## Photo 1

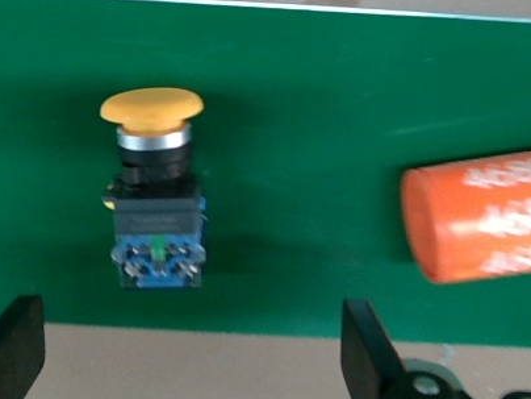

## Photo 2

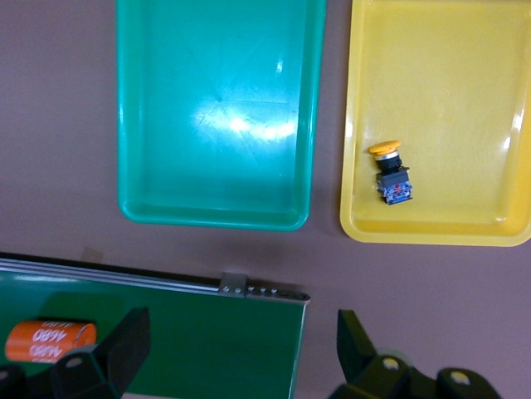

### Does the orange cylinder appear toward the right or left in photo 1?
right

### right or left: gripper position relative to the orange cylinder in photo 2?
right

